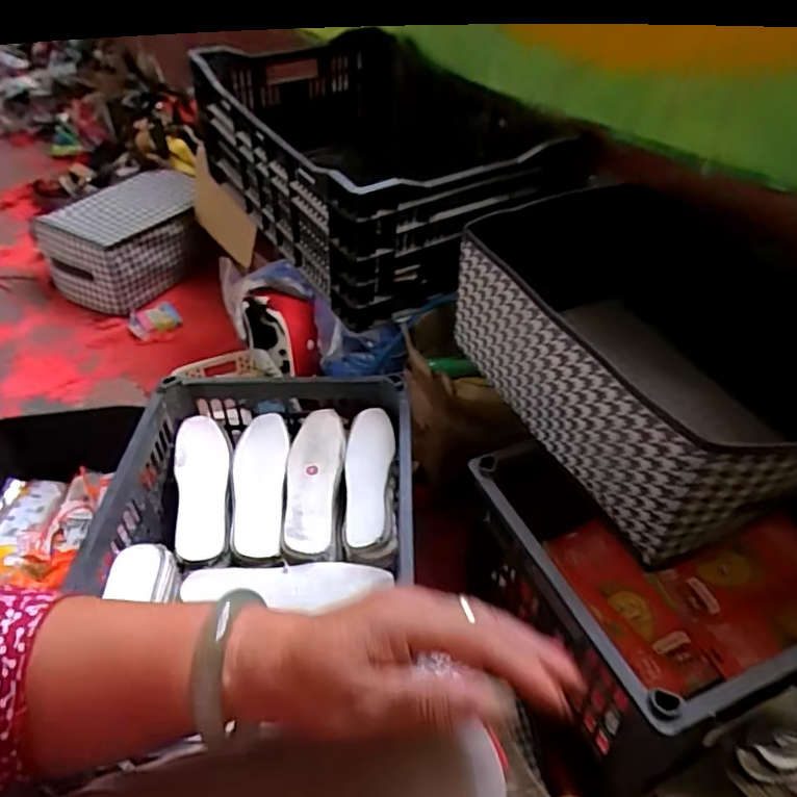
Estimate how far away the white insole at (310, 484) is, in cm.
79.9
